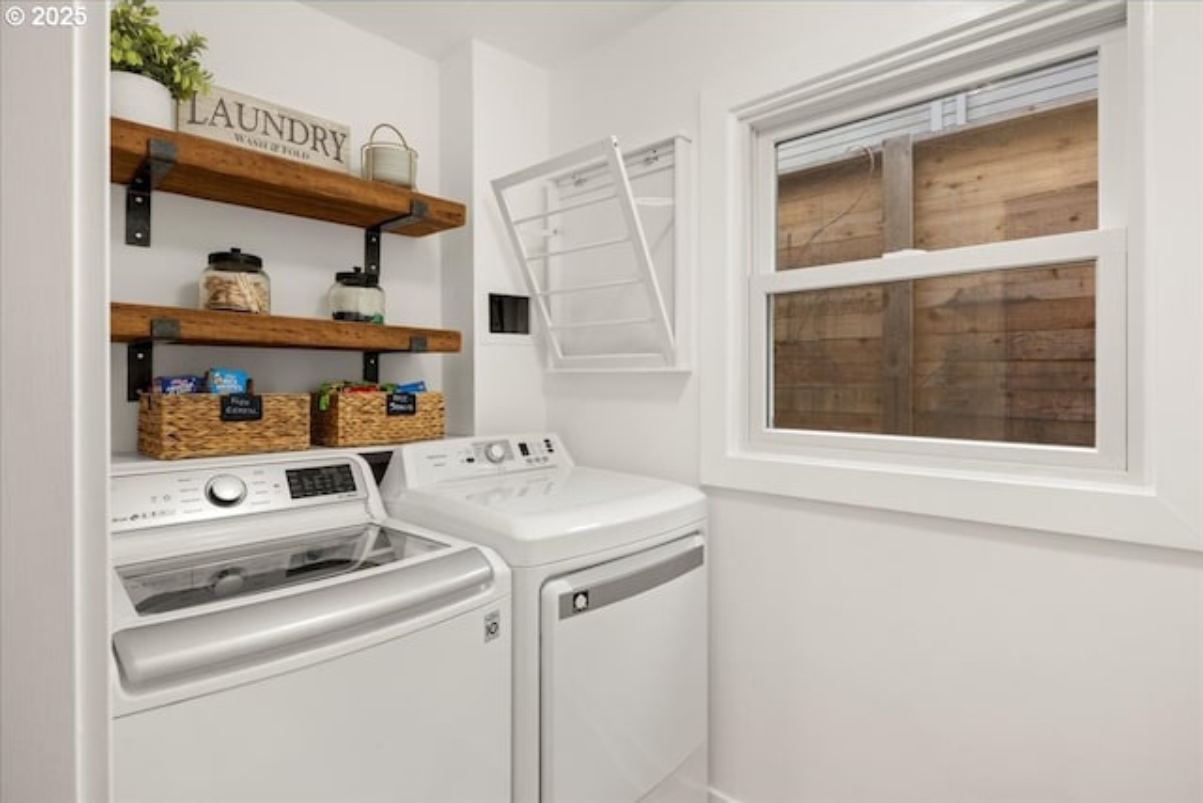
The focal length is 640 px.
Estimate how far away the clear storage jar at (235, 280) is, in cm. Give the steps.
Opposite edges: (199, 283), (270, 283)
Real size ≈ 19.1 cm
Size in the image = 270 - 199 = 71 px
Depth = focal length × real size / size in the image = 640 × 19.1 / 71 = 172.2 cm
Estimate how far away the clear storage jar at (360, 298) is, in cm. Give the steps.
Opposite edges: (328, 296), (384, 296)
Real size ≈ 17.7 cm
Size in the image = 384 - 328 = 56 px
Depth = focal length × real size / size in the image = 640 × 17.7 / 56 = 202.3 cm
